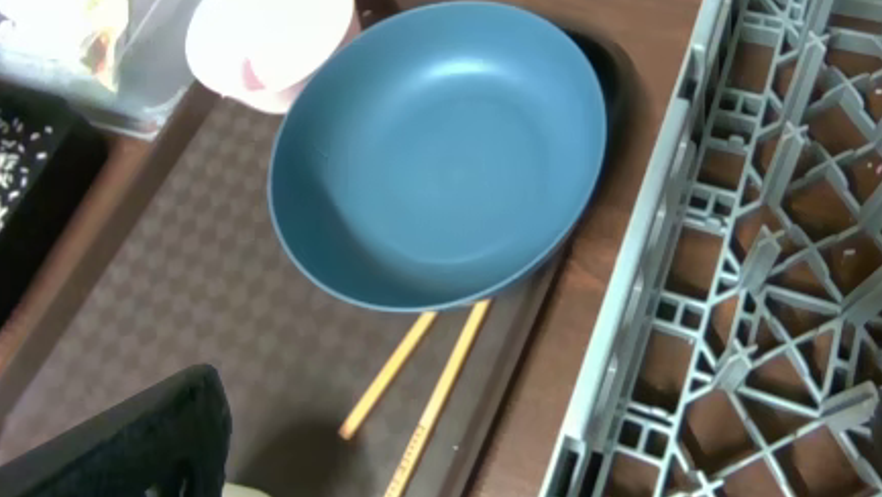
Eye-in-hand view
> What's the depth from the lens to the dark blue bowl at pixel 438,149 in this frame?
16.9 inches
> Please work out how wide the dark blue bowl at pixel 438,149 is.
8.0 inches
